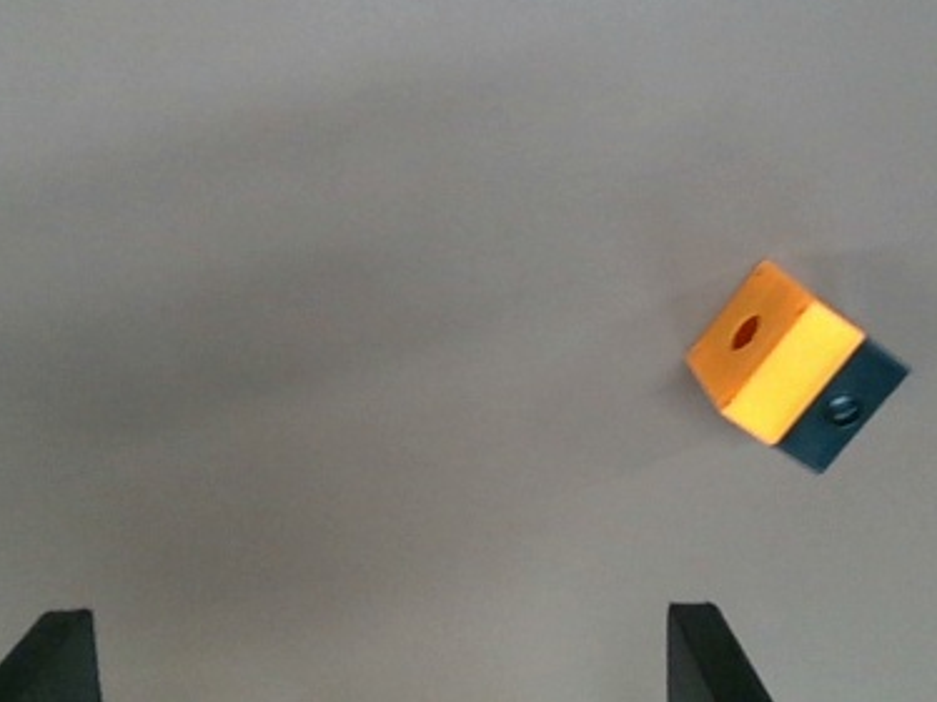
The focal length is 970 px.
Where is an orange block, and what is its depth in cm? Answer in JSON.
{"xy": [792, 367], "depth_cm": 47.5}
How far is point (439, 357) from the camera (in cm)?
54.5
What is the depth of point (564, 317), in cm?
54.0
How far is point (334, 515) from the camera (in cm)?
57.3
